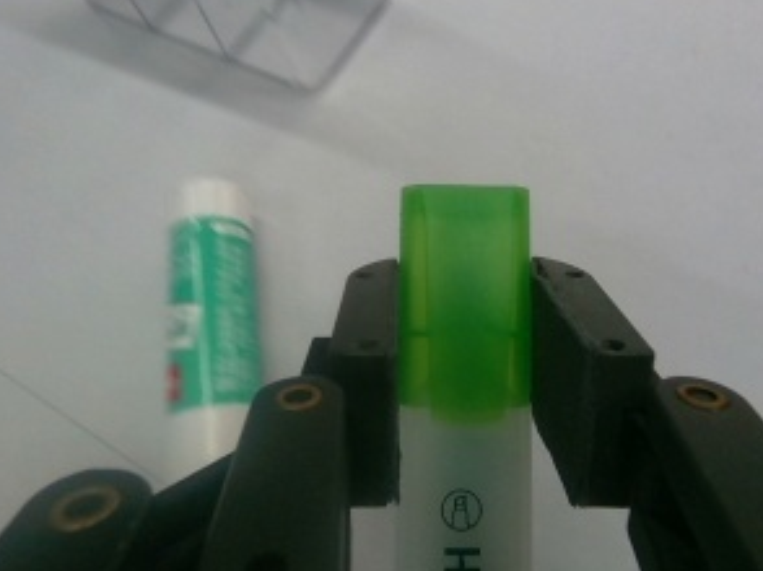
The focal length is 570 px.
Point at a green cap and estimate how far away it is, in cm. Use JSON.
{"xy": [463, 221], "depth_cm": 9.5}
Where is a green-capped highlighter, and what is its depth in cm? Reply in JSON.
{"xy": [463, 535], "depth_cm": 9.1}
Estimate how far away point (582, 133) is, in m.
0.19
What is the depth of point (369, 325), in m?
0.08
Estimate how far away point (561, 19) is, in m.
0.21
